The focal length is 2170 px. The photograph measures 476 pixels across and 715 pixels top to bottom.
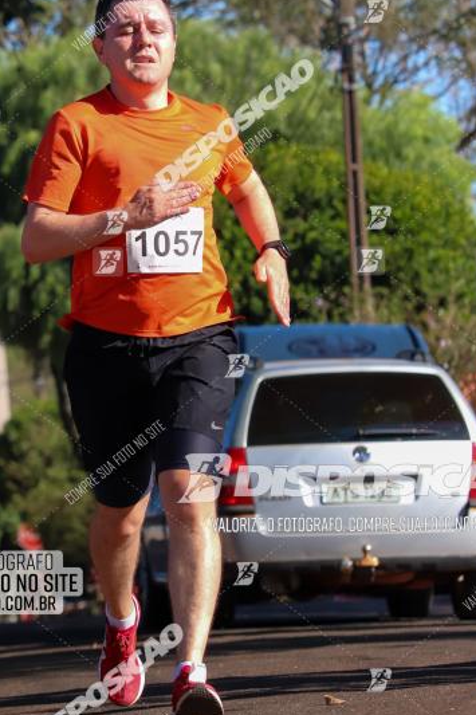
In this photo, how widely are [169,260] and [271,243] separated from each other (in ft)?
1.27

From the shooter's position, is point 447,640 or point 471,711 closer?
point 471,711

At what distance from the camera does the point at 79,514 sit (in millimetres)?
38487

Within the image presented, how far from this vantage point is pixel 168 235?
6.22 m

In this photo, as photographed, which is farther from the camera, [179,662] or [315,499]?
[315,499]

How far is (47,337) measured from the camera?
31.9 metres

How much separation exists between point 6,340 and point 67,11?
7.23 metres

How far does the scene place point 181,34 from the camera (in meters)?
33.8

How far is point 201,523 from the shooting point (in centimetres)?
624

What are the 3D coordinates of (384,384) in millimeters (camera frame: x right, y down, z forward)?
(827, 151, 12332)

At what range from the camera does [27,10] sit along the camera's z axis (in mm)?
16370

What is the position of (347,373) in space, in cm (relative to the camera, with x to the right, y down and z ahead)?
(61, 9, 1216)

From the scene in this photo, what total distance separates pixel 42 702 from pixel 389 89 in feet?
96.2

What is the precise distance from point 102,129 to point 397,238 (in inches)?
784

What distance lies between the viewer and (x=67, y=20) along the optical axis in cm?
3584

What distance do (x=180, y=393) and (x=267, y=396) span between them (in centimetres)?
591

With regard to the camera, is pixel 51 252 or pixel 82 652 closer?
pixel 51 252

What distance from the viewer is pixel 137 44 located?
6379 mm

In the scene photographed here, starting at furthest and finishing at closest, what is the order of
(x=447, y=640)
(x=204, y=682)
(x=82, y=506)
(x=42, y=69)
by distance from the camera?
(x=82, y=506)
(x=42, y=69)
(x=447, y=640)
(x=204, y=682)

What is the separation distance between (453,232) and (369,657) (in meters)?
17.9

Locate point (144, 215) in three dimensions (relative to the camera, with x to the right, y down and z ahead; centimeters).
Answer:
(-26, -39, 592)

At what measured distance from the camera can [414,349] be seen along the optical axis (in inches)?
506

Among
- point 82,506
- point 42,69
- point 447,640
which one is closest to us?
point 447,640
